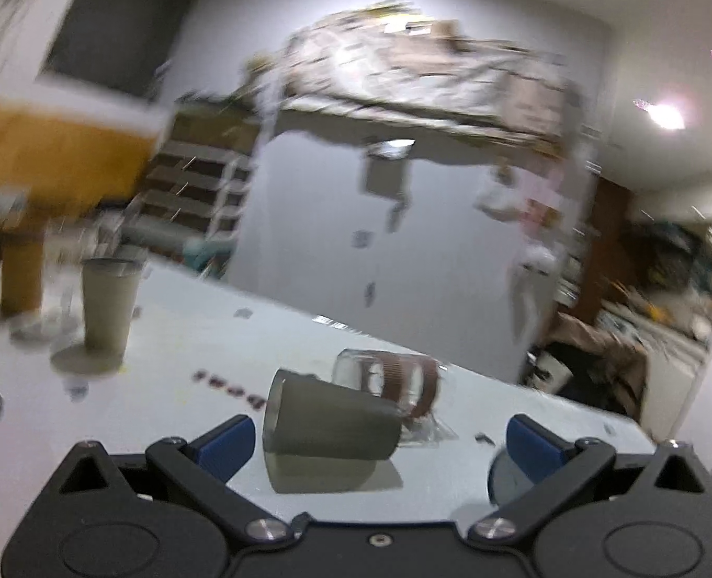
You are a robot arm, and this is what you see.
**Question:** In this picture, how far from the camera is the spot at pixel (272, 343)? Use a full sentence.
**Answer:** As far as I can tell, the spot at pixel (272, 343) is 0.6m from the camera.

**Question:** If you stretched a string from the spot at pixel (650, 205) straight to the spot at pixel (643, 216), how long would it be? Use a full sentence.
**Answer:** A straight line from the spot at pixel (650, 205) to the spot at pixel (643, 216) would be 0.1m long.

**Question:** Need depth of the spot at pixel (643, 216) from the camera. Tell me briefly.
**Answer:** The spot at pixel (643, 216) sits 2.5m from the camera.

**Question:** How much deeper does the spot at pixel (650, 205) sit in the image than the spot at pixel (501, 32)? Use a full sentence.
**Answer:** The extra depth of the spot at pixel (650, 205) over the spot at pixel (501, 32) is 1.3m.

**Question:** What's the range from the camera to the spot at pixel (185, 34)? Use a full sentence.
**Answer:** The spot at pixel (185, 34) has a depth from the camera of 1.4m.

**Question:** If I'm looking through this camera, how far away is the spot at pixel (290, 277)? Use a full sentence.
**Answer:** In this image, the depth of the spot at pixel (290, 277) is roughly 1.4m.

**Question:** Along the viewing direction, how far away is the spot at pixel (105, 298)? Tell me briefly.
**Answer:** The spot at pixel (105, 298) is at a depth of 0.4m.

